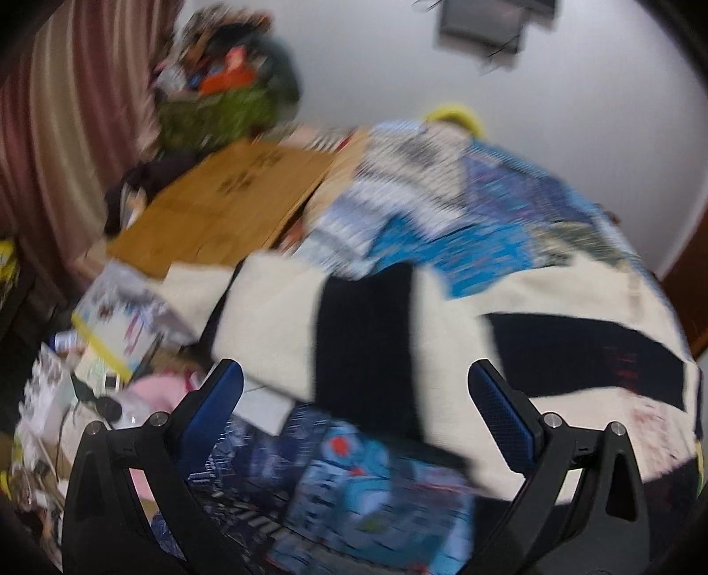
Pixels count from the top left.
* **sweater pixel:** (398, 335)
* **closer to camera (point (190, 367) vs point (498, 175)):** point (190, 367)
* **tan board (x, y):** (230, 207)
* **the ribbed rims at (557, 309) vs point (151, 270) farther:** no ribbed rims in this image
